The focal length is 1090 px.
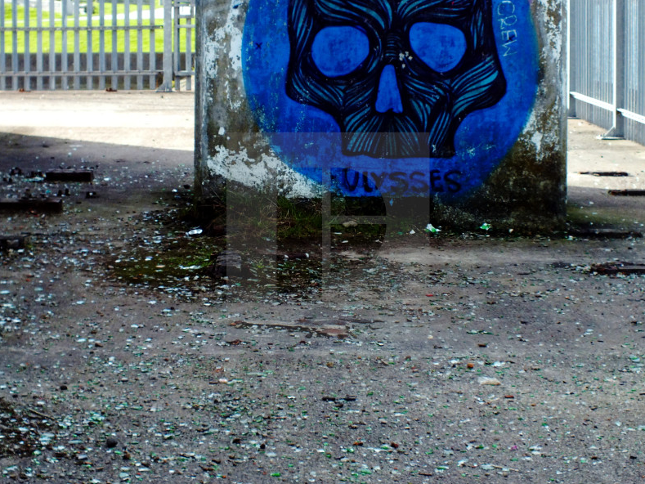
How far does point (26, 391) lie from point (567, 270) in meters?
3.15

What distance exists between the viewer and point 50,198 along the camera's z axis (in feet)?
25.3

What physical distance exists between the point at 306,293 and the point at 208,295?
0.48 m

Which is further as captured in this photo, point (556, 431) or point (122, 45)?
point (122, 45)

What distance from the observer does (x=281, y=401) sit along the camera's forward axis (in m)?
3.94

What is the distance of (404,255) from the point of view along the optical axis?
6289 millimetres

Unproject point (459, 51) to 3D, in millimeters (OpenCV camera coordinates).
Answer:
(866, -1211, 6867)

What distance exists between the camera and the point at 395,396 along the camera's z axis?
13.1 feet

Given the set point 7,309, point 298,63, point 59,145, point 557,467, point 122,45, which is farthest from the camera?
point 122,45

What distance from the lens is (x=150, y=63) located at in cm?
1553

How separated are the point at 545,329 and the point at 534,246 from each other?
1768 mm

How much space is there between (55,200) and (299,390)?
3.96 meters

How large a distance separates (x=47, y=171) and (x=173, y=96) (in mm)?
6499

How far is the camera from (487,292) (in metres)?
5.48

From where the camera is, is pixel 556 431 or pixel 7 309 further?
pixel 7 309

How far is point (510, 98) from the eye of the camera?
6.84 m

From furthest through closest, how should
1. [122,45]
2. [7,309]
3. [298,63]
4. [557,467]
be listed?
[122,45] > [298,63] > [7,309] > [557,467]

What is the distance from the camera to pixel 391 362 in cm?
438

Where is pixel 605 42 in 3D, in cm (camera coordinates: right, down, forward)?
(308, -217, 1179)

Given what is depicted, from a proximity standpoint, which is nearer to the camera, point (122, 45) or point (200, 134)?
point (200, 134)

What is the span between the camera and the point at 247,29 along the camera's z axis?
6.81 meters

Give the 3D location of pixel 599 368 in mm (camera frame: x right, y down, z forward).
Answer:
(1108, 505, 4348)

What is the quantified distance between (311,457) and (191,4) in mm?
11432
